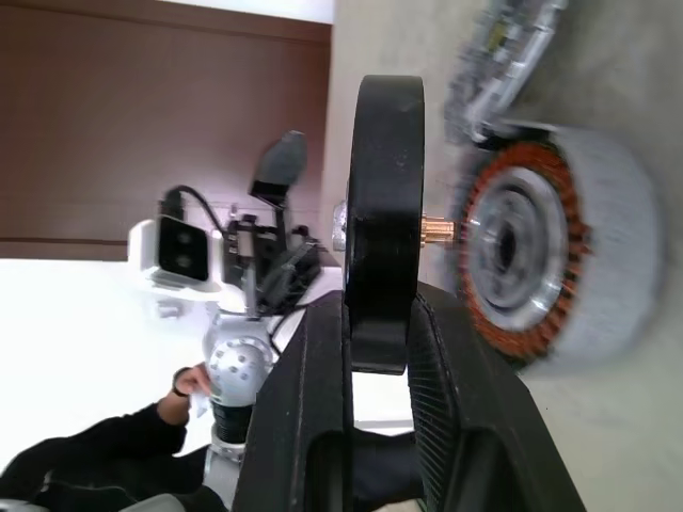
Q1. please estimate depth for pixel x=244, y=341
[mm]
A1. 343

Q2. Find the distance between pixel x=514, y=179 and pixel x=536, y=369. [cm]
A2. 7.0

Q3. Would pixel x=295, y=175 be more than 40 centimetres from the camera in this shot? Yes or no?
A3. no

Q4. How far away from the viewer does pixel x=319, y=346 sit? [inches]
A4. 2.8

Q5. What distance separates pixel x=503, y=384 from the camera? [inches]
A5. 2.6

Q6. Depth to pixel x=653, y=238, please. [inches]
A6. 4.6

